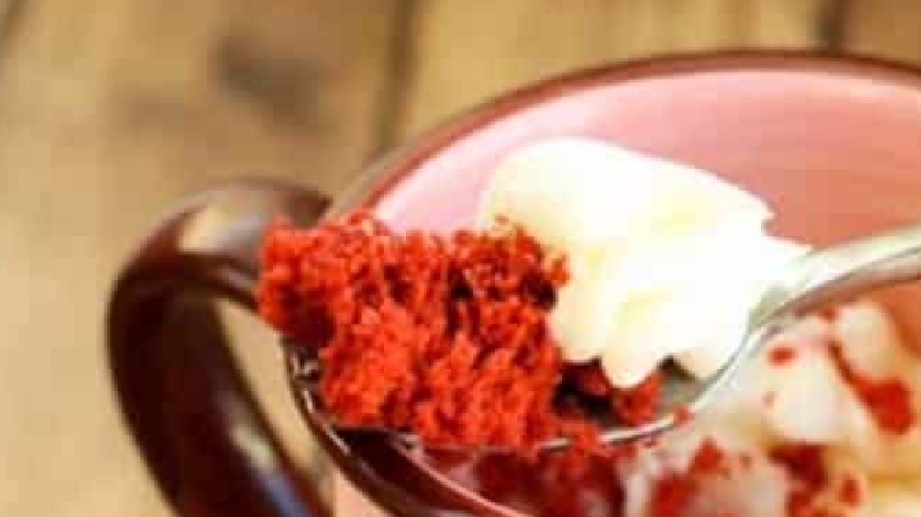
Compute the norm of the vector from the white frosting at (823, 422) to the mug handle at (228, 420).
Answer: About 2.7 in, straight-line.
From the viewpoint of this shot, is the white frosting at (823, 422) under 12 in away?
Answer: No
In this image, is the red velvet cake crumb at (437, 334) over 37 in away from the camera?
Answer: No
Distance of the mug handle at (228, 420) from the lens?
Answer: Somewhere near 19.7 in.
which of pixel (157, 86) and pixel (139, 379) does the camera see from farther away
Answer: Pixel (157, 86) is the more distant one.
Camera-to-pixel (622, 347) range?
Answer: Roughly 17.3 in.
